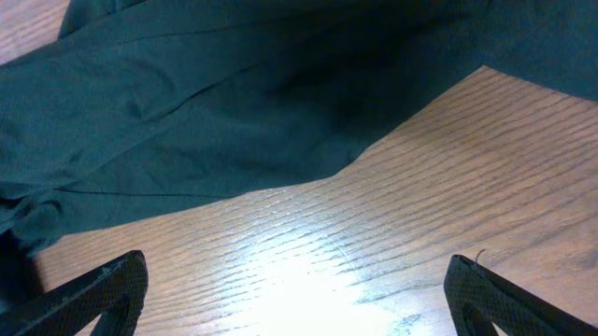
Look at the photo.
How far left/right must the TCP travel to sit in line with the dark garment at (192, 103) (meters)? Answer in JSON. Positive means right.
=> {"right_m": -0.071}
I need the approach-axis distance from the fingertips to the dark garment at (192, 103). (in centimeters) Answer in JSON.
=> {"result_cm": 13.1}
